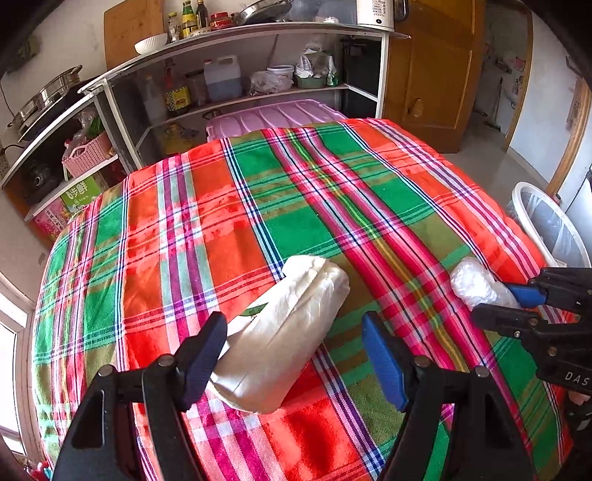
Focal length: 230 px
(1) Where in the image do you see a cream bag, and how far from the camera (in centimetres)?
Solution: (285,333), 9.8 cm
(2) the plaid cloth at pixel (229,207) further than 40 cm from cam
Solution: no
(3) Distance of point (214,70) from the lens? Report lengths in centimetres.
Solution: 68.1 cm
